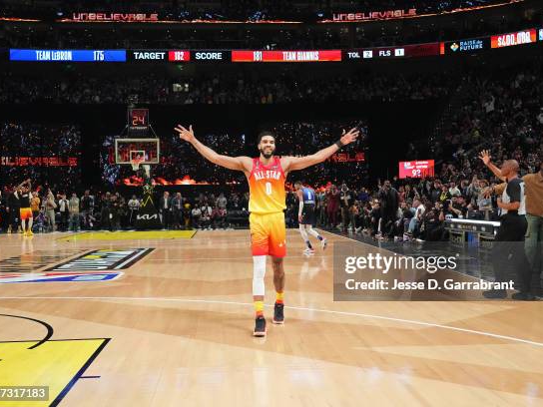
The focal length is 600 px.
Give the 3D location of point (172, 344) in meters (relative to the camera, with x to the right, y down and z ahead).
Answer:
(-0.94, 1.33, 5.62)

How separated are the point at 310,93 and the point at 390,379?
32.3 m

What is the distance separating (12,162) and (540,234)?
104ft

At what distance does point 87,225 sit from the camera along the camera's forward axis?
28.9m

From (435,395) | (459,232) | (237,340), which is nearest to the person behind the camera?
(435,395)

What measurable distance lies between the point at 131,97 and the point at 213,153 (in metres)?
28.1

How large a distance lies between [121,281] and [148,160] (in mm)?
18020

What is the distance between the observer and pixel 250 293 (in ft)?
28.9

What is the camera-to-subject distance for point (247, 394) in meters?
4.10

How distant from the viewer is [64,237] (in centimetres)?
2208

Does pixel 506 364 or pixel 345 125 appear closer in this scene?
pixel 506 364

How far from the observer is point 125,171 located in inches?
1356

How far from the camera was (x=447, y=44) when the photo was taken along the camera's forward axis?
33.1m

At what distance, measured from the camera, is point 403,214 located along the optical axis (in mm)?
18126

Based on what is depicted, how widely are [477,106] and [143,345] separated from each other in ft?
94.1

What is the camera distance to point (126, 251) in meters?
15.8

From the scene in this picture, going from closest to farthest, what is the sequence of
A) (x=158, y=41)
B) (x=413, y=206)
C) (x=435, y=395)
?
1. (x=435, y=395)
2. (x=413, y=206)
3. (x=158, y=41)

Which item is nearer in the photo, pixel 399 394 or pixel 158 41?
pixel 399 394

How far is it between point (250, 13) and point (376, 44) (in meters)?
8.11

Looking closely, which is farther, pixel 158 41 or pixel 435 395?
pixel 158 41

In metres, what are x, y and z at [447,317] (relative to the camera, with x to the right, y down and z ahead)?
(2.02, 1.31, 6.80)

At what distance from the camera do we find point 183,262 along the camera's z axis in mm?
13110

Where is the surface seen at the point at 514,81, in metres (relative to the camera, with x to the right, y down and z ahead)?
(12.72, -6.40, 30.99)
